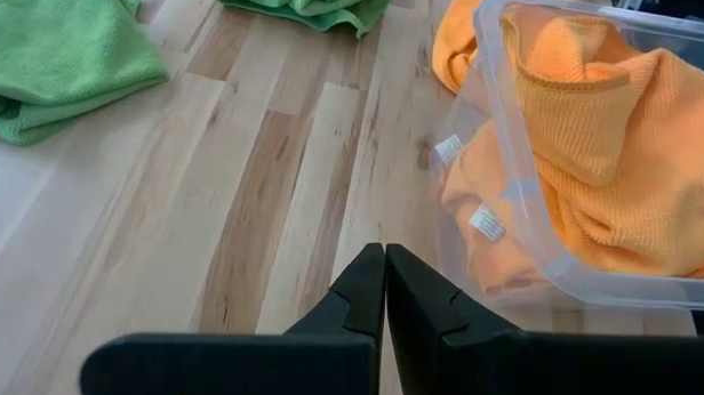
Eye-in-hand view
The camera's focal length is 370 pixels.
In this photo, of the spot at (117, 7) and the spot at (553, 168), the more distant one is the spot at (117, 7).
The spot at (130, 15) appears at a camera distance of 32.8 centimetres.
The distance from the camera to the spot at (140, 38) is 32.3 centimetres.
